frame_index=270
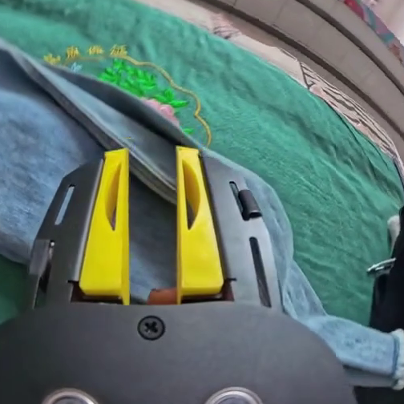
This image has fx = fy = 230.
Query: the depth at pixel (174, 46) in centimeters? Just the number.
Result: 51.4
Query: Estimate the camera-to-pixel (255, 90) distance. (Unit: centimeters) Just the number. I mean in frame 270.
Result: 57.7
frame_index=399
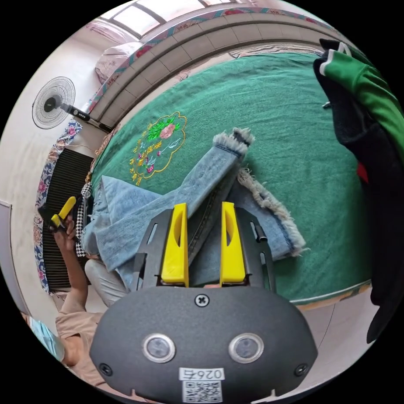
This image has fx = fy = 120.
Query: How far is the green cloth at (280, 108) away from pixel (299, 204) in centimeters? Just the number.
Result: 30.9
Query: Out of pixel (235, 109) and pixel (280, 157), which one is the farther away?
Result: pixel (235, 109)
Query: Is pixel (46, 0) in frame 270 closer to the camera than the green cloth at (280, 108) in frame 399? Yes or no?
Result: No.
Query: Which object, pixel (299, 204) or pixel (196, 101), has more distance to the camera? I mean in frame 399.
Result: pixel (196, 101)
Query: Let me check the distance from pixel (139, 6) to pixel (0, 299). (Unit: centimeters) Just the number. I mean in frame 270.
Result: 83.8
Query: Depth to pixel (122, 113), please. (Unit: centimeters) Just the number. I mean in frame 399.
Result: 159.0
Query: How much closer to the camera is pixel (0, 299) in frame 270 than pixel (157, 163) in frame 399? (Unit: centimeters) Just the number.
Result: 31.2
